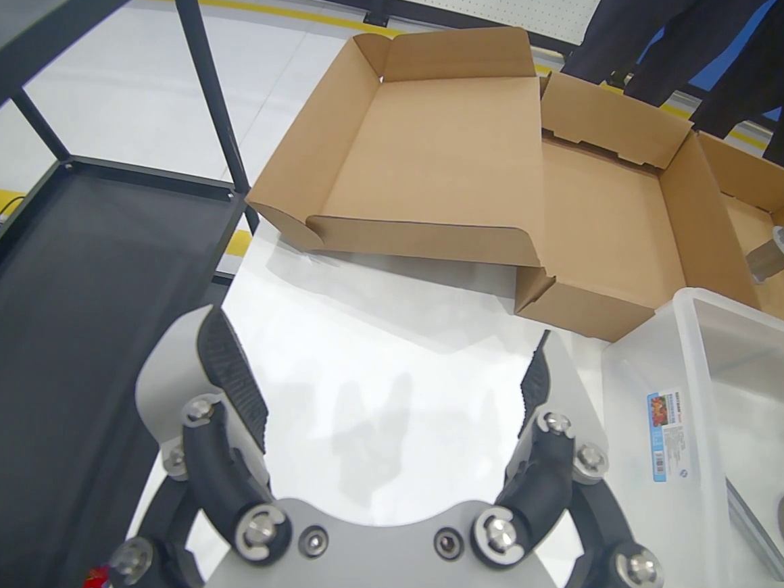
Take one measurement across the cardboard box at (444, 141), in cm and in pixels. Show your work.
Real size ≈ 24.6 cm
Opposite edges: (289, 130), (541, 148)
Size in the image = √((541 - 289)² + (148 - 130)²) = 253 px
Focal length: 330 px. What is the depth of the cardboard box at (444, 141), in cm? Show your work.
Depth = focal length × real size / size in the image = 330 × 24.6 / 253 = 32.1 cm
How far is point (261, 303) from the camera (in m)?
0.29
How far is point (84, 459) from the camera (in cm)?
37.4
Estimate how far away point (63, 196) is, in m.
0.52
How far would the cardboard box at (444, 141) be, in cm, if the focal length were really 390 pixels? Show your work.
Depth = focal length × real size / size in the image = 390 × 24.6 / 253 = 37.9 cm
